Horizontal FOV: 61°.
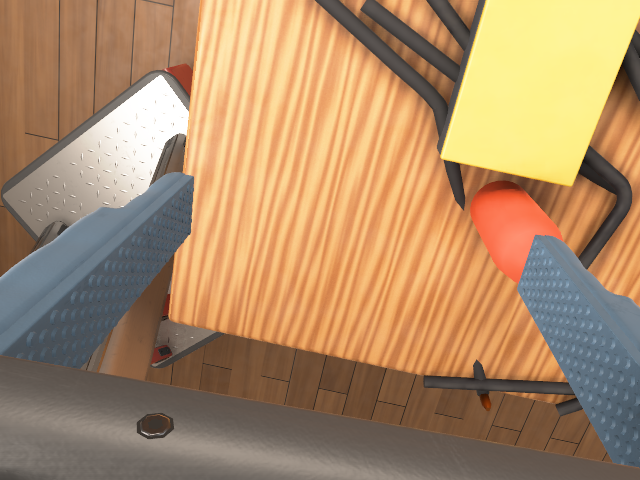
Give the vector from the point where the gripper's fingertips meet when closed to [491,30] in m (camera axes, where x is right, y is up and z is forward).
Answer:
(0.146, 0.194, 0.300)

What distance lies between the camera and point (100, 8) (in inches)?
50.19

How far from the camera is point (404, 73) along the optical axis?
1.831 ft

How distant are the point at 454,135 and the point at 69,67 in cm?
113.5

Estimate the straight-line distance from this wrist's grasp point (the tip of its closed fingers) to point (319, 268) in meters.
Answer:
0.461

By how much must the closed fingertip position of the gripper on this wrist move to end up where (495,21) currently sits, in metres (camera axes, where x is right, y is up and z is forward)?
(0.149, 0.201, 0.296)

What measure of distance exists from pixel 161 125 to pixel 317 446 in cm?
118.9

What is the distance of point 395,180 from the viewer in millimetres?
617

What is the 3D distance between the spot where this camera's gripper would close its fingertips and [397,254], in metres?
0.451

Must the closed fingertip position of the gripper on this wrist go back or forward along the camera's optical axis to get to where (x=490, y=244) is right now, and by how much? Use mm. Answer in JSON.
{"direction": "forward", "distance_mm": 313}

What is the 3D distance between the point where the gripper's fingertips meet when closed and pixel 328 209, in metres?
0.430

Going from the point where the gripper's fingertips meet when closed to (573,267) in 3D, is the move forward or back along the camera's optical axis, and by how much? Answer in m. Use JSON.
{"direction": "back", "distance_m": 0.033}

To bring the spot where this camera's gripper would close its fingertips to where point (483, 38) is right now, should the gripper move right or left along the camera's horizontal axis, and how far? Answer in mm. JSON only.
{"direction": "right", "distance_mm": 140}

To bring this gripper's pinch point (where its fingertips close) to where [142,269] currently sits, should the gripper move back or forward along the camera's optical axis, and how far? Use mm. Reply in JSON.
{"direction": "back", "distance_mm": 45}

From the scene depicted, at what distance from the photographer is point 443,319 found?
68.1 cm

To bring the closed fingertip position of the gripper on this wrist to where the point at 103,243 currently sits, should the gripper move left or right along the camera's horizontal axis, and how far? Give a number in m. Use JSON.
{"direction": "left", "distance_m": 0.071}

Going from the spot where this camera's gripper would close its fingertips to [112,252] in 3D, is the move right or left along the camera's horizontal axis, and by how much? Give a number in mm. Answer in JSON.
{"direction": "left", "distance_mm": 68}

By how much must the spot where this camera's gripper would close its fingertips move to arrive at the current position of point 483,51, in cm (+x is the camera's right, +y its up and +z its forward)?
(14.1, 17.7, 30.7)

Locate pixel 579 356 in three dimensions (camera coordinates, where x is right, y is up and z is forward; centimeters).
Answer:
(7.4, -3.3, 15.3)

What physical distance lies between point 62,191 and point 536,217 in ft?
3.615
